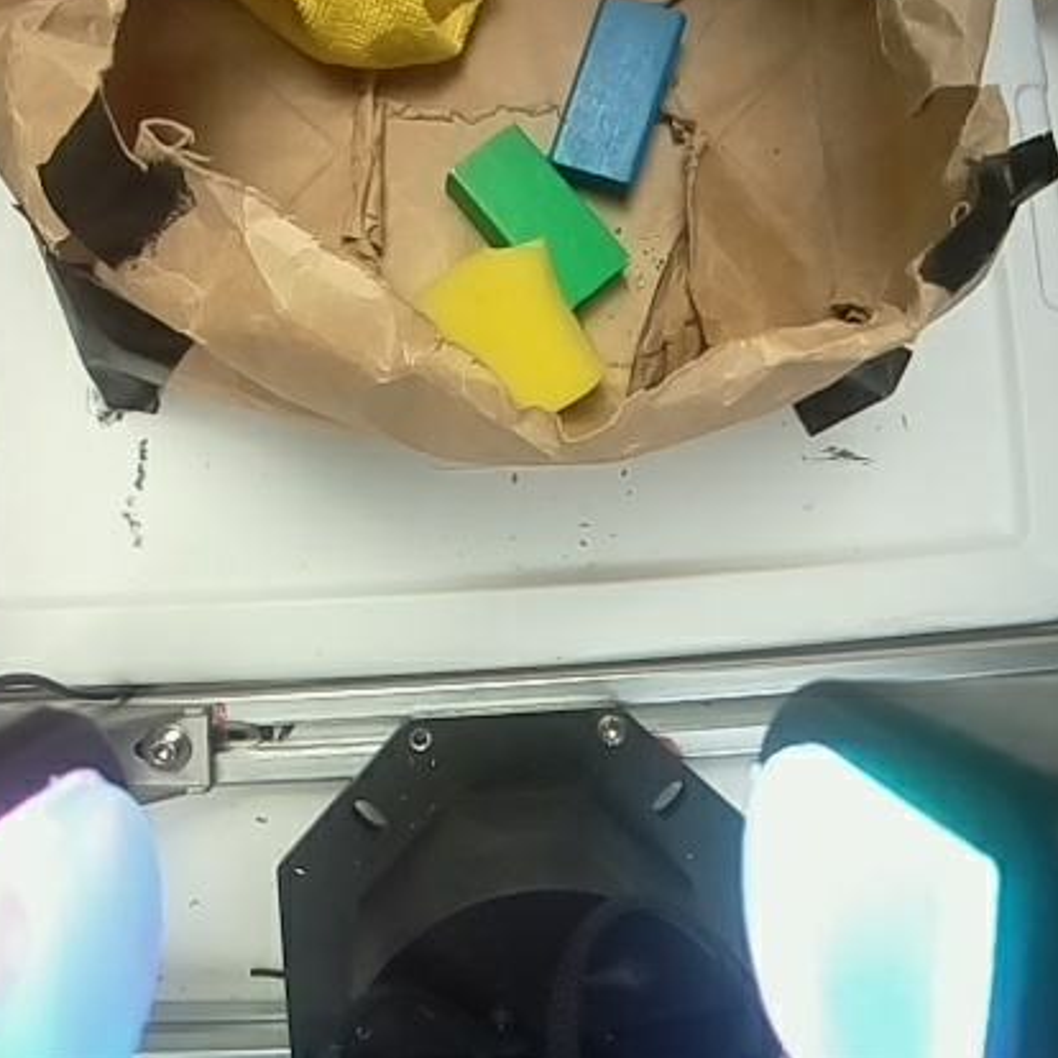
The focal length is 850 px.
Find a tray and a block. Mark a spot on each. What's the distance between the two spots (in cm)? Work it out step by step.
Tray: at (481, 543), depth ≈ 29.0 cm
Block: at (537, 208), depth ≈ 27.7 cm
Offset in the image plane ≈ 11.3 cm
Depth offset = 29.0 - 27.7 = 1.3 cm
Straight-line distance = √(offset in the image plane² + depth offset²) = √(11.3² + 1.3²) = 11.4 cm
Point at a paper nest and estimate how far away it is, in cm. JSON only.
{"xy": [279, 313], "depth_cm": 17.9}
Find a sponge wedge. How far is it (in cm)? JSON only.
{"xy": [514, 323], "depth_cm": 25.7}
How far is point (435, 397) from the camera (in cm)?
18.6
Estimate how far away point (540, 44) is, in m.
0.294
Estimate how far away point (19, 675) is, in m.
0.291
